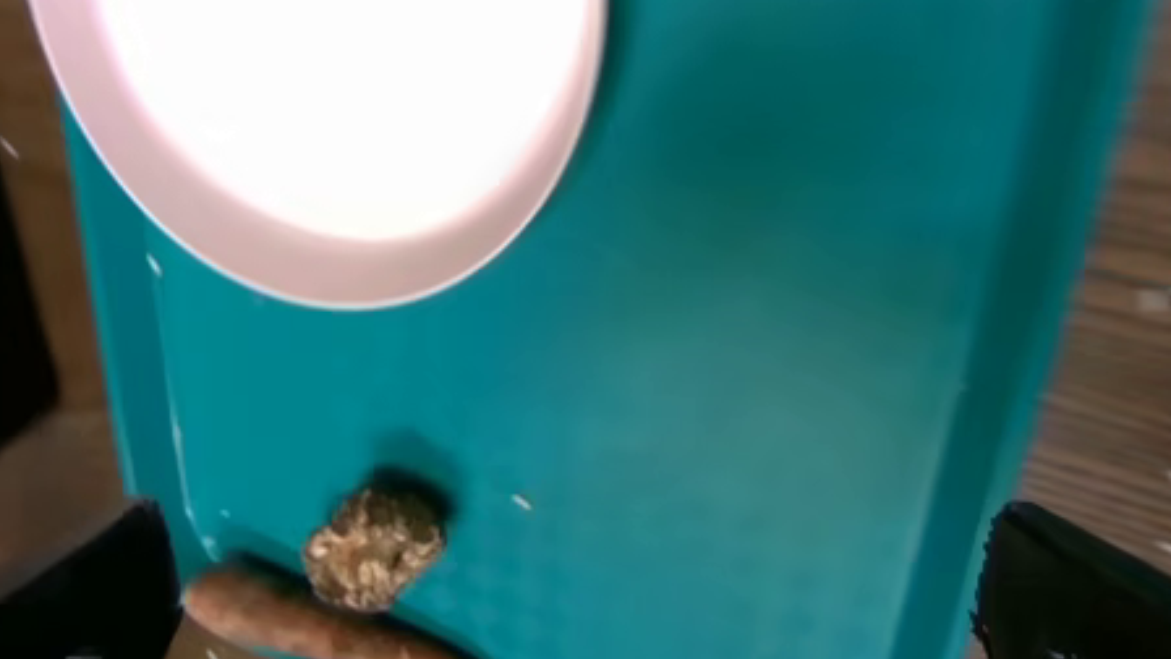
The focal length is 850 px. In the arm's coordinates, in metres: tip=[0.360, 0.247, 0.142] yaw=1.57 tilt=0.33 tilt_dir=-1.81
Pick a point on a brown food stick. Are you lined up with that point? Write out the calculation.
Brown food stick: at (254, 608)
Spot straight below the gripper: (753, 191)
Offset right in the image ≈ -0.173 m
Offset up in the image ≈ -0.181 m
Image right, in the arm's axes = (cos(yaw), sin(yaw)) = (cos(1.57), sin(1.57)) = (0.001, 1.000)
Image up, in the arm's axes = (-sin(yaw), cos(yaw)) = (-1.000, 0.001)
Move = offset right × image right + offset up × image up = -0.173 × (0.001, 1.000) + (-0.181) × (-1.000, 0.001) = (0.181, -0.173) m
Target = tip + move = (0.360, 0.247) + (0.181, -0.173) = (0.541, 0.074) m
Length of the move = √(0.181² + (-0.173)²) = 0.250 m
Lined up (within 0.02 m)? 0.250 ≥ 0.02, so no
